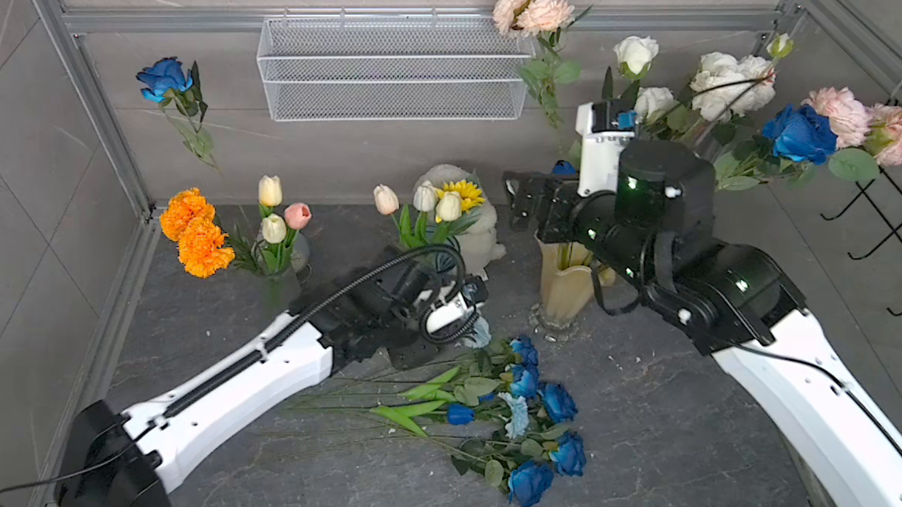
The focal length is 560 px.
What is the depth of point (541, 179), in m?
0.560
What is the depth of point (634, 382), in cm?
96.5
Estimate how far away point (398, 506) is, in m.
0.837
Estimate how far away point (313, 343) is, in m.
0.522
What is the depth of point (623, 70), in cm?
80.3
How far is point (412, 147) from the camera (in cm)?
112.7
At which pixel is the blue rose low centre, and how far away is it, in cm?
(569, 456), 83.6 cm
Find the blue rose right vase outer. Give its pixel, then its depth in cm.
(797, 132), 61.0 cm
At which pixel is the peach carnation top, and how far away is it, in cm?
(517, 8), 82.2 cm
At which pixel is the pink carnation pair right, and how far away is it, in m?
(892, 135), 0.664 m
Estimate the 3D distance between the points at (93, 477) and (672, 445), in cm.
82.8
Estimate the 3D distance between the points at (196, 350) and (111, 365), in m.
0.152
